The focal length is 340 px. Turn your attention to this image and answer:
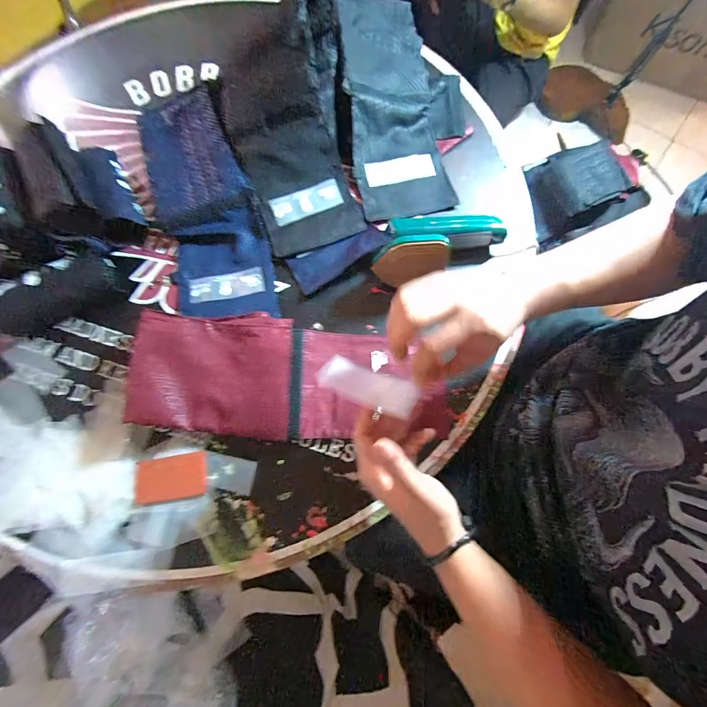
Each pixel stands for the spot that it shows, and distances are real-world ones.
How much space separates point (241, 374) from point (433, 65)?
61.1cm

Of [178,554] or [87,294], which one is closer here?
[178,554]

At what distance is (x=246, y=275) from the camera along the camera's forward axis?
48.6 cm

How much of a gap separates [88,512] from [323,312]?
0.380 m

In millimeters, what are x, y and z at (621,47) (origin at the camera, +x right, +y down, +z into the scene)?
(944, -1080, 1183)

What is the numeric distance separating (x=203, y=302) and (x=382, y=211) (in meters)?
0.296

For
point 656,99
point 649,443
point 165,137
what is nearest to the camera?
point 649,443

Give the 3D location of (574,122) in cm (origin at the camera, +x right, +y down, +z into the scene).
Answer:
(80.7, -84.4, 122.6)

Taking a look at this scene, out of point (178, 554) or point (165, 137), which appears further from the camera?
point (165, 137)

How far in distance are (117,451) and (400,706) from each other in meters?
0.674

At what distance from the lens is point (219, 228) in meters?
0.494

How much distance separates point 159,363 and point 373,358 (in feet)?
0.889

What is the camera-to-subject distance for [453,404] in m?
0.437

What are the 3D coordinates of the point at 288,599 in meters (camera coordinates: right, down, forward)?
(-0.125, 0.474, 0.647)

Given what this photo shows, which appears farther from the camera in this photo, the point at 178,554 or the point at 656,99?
the point at 656,99

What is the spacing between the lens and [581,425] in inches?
13.07

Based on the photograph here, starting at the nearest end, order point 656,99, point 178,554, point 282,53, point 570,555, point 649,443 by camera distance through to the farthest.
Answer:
point 649,443 → point 570,555 → point 178,554 → point 282,53 → point 656,99

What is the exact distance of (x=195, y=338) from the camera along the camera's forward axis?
42.9 centimetres

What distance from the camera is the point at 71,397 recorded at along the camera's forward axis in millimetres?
446

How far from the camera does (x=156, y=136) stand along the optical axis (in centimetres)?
54.9

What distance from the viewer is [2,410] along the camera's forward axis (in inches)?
17.36

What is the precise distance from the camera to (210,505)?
41.0 cm

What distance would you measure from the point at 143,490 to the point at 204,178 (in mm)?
440
